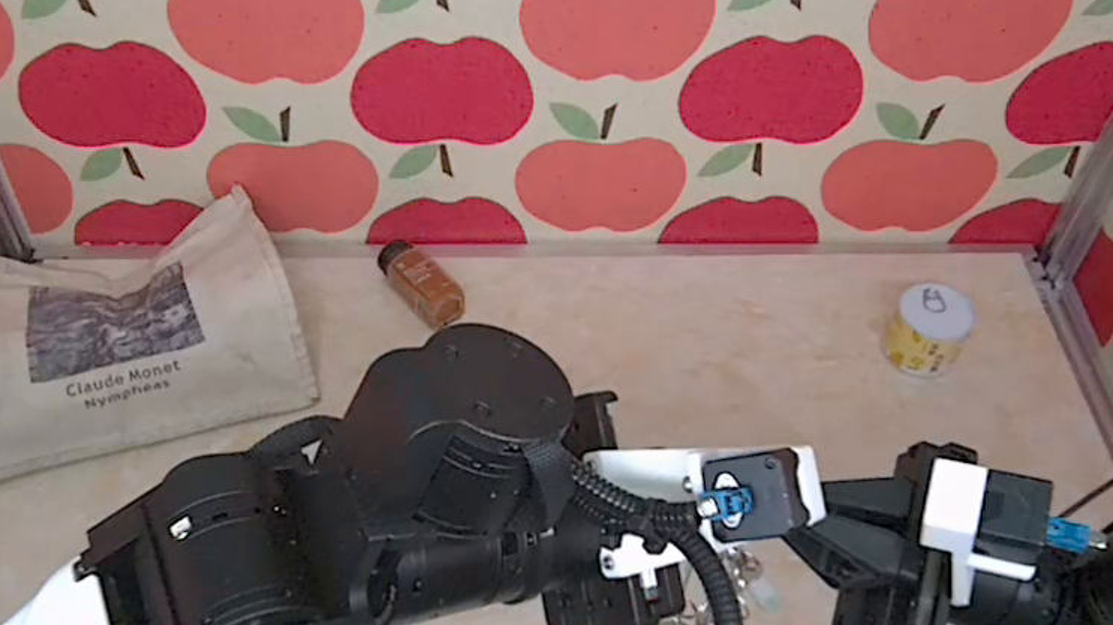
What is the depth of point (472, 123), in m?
1.162
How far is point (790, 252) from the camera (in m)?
1.263
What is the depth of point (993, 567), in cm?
46.3
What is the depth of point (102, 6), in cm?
105.7
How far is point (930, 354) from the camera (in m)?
1.090
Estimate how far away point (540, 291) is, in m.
1.210
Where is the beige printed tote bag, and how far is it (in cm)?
(23, 369), 103.6 cm
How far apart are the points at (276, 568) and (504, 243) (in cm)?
90.1
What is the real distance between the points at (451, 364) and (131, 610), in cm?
13.8
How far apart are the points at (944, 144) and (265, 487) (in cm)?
100.5
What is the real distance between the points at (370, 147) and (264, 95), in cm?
12.6
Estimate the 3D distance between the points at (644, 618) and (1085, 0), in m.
0.902
